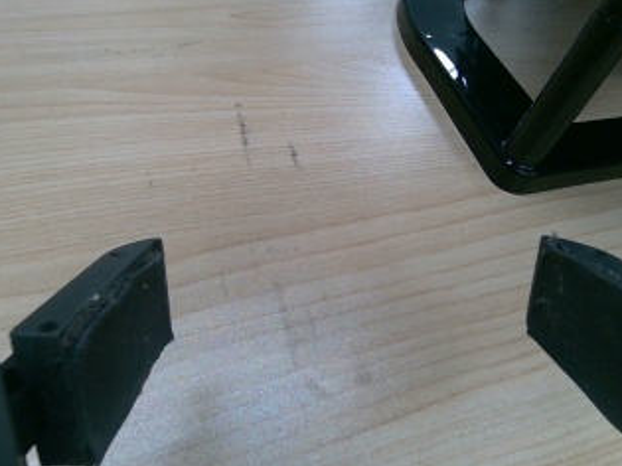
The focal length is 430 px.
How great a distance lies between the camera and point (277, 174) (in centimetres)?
19.2

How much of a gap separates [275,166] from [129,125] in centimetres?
7.4

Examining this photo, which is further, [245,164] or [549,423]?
[245,164]

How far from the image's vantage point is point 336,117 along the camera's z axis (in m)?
0.22

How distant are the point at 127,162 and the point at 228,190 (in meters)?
0.05

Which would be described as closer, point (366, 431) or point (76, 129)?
point (366, 431)

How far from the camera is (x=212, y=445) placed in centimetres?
12.8

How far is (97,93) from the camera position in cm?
21.2

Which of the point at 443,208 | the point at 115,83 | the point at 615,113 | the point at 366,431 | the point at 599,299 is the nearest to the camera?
the point at 599,299

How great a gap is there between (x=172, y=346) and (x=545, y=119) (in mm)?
170

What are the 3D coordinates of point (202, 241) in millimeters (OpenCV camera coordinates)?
(-43, 3, 169)

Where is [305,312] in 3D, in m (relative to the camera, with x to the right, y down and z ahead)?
(-0.002, 0.029, 0.156)

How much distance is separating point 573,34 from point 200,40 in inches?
9.51

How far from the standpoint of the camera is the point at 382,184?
19.5 centimetres

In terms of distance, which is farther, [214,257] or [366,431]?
[214,257]

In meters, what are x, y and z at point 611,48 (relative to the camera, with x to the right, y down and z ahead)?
(0.103, -0.064, 0.149)

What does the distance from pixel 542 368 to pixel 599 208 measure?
9.1 centimetres

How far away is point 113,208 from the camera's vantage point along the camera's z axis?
0.17 metres

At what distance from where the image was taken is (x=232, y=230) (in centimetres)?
17.3

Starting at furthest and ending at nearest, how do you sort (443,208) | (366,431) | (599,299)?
(443,208) > (366,431) > (599,299)

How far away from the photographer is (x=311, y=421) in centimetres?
13.5

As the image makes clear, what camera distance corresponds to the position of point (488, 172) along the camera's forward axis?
0.666 ft

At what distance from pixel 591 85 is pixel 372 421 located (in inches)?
5.70
